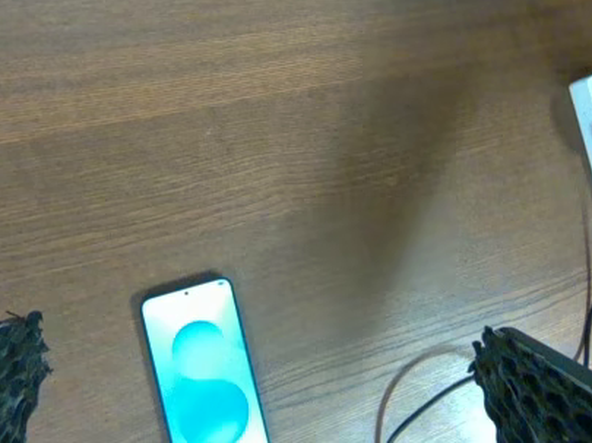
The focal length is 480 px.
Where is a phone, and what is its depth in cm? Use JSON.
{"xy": [208, 394], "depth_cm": 37.1}
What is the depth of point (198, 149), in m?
0.407
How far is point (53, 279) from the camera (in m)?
0.359
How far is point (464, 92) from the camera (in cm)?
50.3
